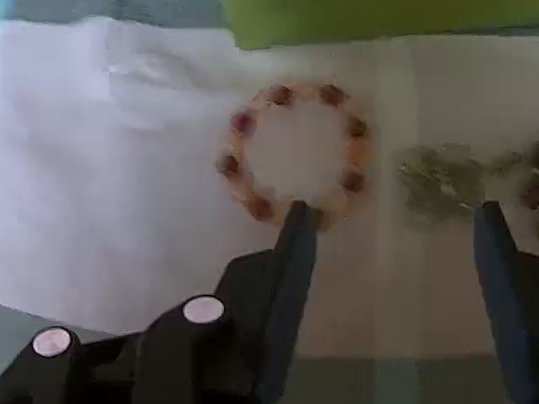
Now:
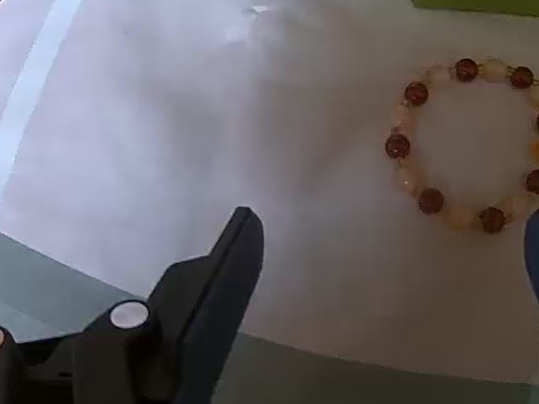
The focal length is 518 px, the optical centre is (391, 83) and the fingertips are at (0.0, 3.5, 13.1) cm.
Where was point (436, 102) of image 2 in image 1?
[259, 126]
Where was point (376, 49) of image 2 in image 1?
[209, 90]
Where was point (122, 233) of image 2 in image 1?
[31, 269]
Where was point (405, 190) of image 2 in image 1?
[239, 202]
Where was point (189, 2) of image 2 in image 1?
[61, 72]
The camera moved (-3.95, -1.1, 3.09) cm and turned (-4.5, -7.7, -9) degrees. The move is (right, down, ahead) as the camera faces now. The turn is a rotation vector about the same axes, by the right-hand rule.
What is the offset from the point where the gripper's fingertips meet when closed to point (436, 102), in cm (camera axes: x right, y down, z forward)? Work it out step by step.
In image 1: (259, 126)
Lens distortion: small
Without the rotation = (259, 126) rotated by (4.5, 7.7, 9) degrees = (329, 70)
Shift in x = 329 - 436 = -107 px
Pixels from centre = 329 - 391 = -62 px
Depth = (focal length * move right - pixels from centre * move ahead) / shift = (518 * (-3.95) - (-62) * 3.09) / (-107) = (-2046.1 - (-191.58)) / (-107) = -1854.52 / (-107) = 17.3 cm
Right of the camera = (x - centre x) * depth / focal length = (436 - 391) * 17.3 / 518 = 1.5 cm
Down from the camera = (y - centre y) * depth / focal length = (102 - 83) * 17.3 / 518 = 0.6 cm
Offset = (right, down, depth) - fingertips = (1.5, 0.6, 17.3) - (0.0, 3.5, 13.1) = (1.5, -2.9, 4.2) cm
Would closing now pinch that exact spot? no
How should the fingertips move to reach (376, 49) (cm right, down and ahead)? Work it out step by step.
In image 1: (209, 90)
Lens distortion: too large to triangulate
Depth by eye: about 17.6 cm
Right of the camera = (x - centre x) * depth / focal length = (376 - 391) * 17.6 / 518 = -0.5 cm
Down from the camera = (y - centre y) * depth / focal length = (49 - 83) * 17.6 / 518 = -1.2 cm
Offset = (right, down, depth) - fingertips = (-0.5, -1.2, 17.6) - (0.0, 3.5, 13.1) = (-0.5, -4.7, 4.5) cm
Would closing now pinch that exact spot? no
